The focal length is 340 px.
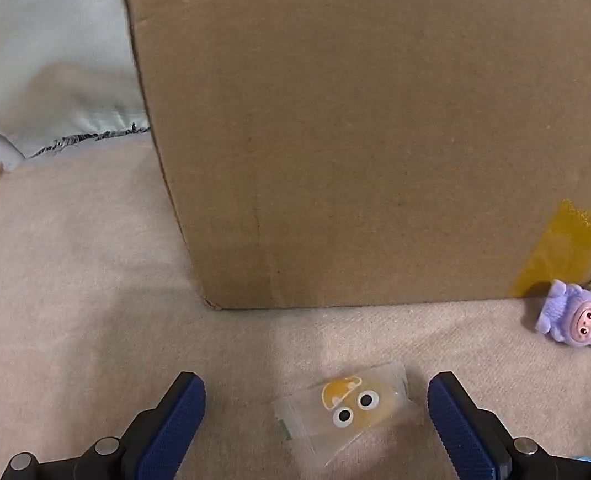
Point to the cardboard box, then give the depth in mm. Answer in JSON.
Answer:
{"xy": [409, 107], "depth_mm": 84}

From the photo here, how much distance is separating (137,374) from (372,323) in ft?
0.333

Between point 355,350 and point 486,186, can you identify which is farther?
point 355,350

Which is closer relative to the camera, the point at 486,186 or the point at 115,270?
the point at 486,186

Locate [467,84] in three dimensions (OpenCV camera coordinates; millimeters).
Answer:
(45, -44, 76)

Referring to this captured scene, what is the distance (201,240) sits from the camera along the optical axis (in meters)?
0.119

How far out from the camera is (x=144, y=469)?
60mm

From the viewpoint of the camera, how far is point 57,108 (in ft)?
0.966

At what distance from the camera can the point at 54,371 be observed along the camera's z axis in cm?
12.0

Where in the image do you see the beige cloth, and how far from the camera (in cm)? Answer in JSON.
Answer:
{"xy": [34, 312], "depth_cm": 14.5}

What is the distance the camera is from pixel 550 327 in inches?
4.85

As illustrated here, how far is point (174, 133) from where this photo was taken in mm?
92

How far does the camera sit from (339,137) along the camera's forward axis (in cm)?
9.1

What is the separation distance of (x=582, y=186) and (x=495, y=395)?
0.090 metres

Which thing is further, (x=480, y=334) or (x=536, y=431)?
(x=480, y=334)

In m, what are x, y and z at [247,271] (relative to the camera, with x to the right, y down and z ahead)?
(-0.018, 0.012, 0.128)

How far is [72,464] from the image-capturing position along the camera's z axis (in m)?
0.059

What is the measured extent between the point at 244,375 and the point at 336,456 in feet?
0.152

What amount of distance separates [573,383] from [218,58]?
7.30 inches
